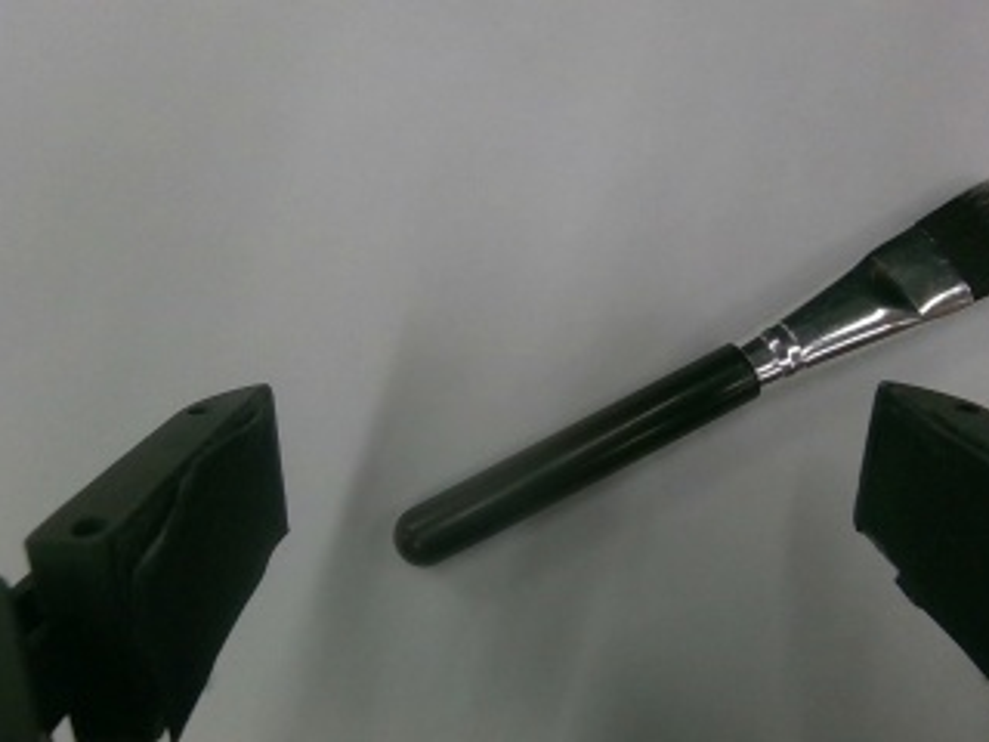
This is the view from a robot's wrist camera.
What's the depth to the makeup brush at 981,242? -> 12.8cm
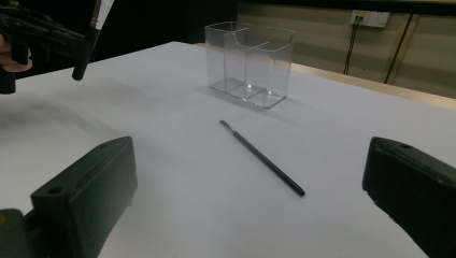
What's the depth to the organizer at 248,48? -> 31.5cm
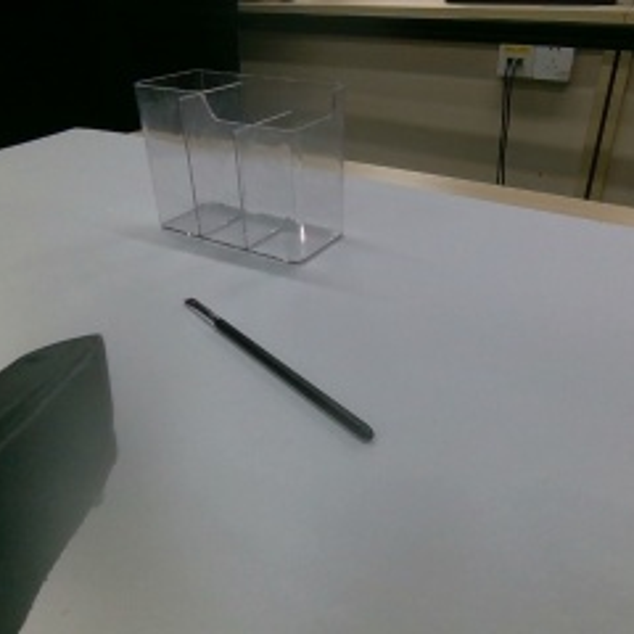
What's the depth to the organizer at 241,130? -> 33.3cm
